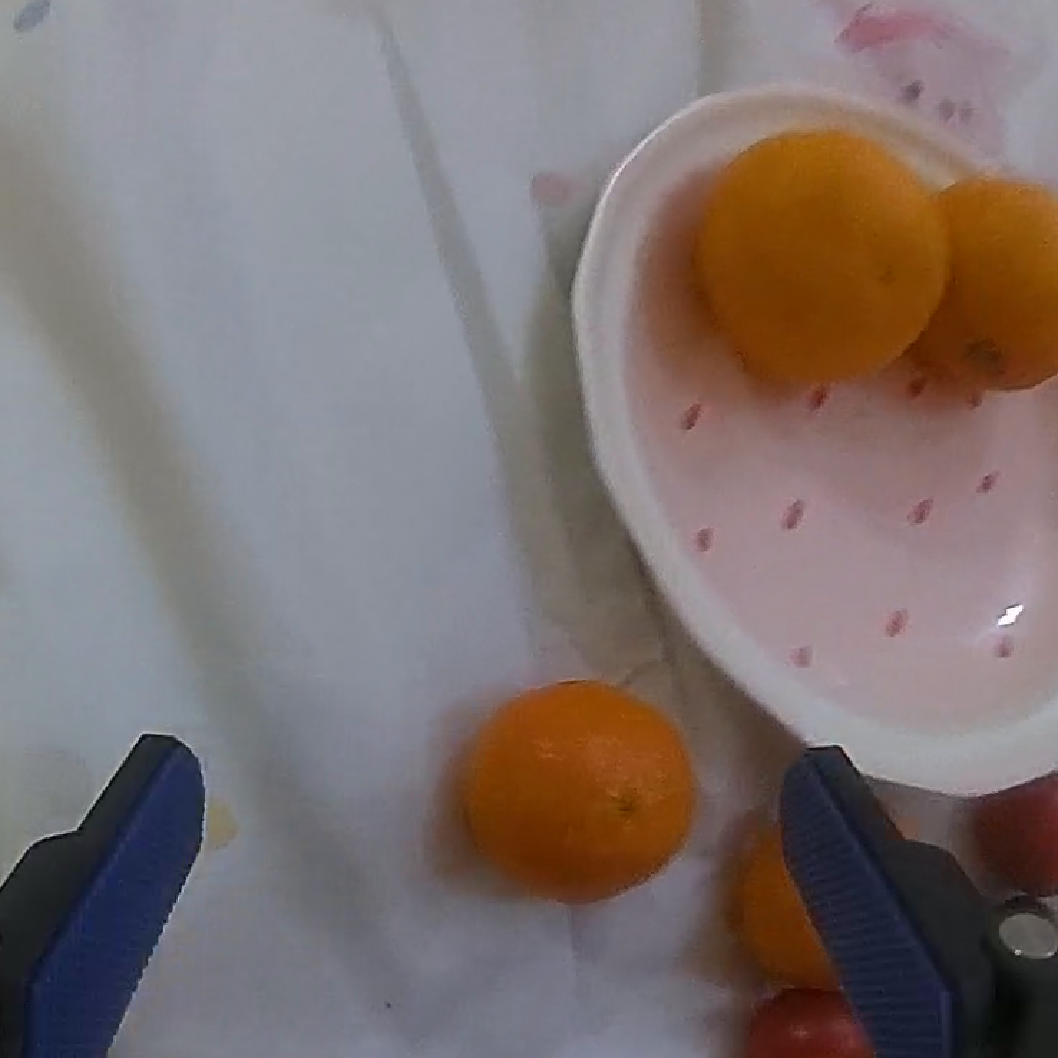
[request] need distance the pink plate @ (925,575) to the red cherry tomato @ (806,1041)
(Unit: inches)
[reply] 5 in.
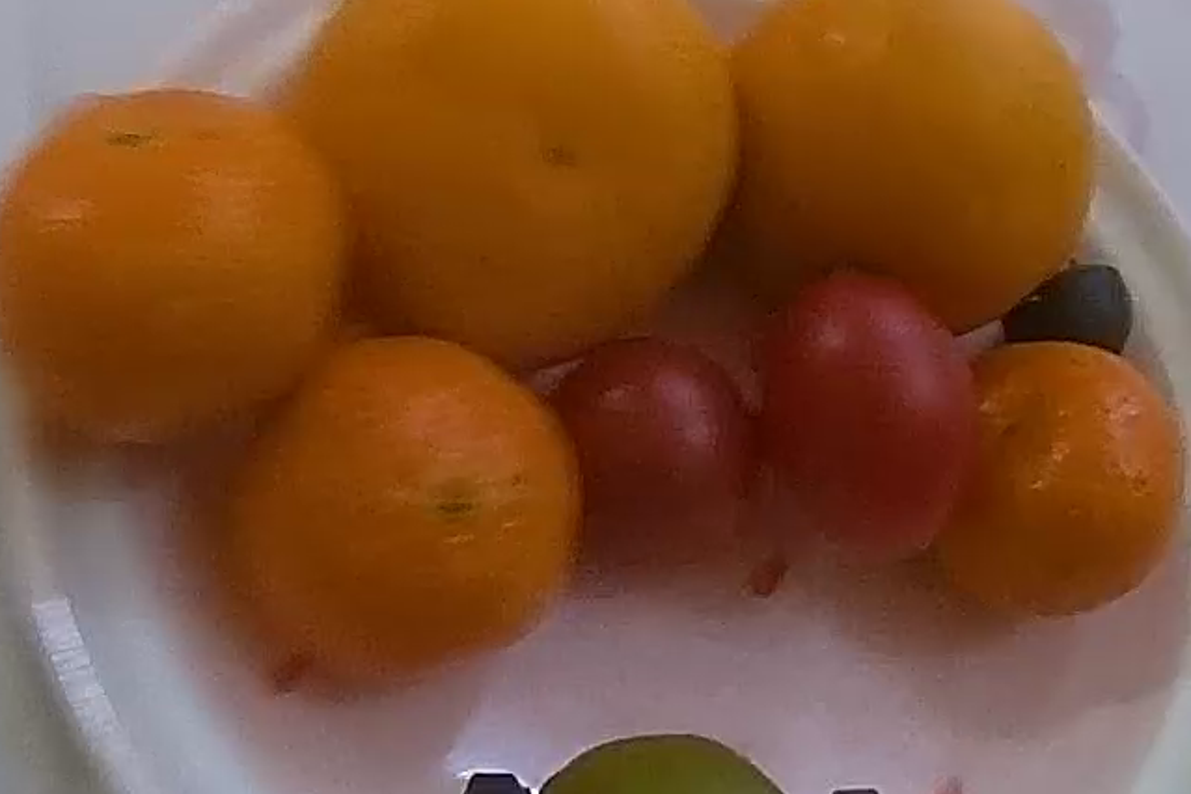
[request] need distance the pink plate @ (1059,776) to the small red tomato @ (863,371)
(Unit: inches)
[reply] 3 in.
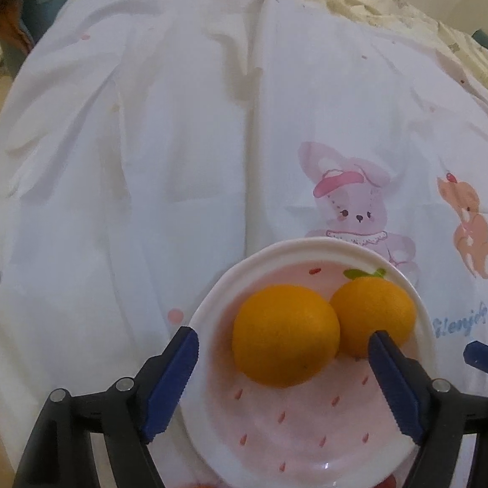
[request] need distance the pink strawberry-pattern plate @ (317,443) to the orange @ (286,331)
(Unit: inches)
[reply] 4 in.
